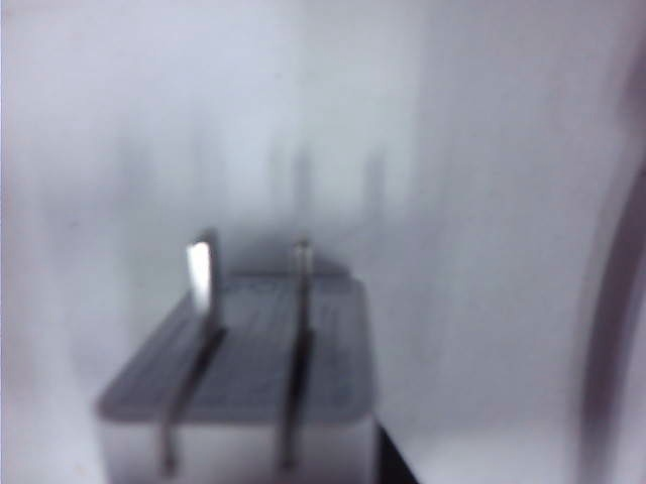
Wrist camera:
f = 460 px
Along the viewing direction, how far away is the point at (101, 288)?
10.0 centimeters
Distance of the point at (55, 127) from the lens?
8.8 centimeters
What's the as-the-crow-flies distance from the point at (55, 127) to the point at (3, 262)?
3.4 centimeters
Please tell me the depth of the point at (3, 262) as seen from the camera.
9.9 centimeters
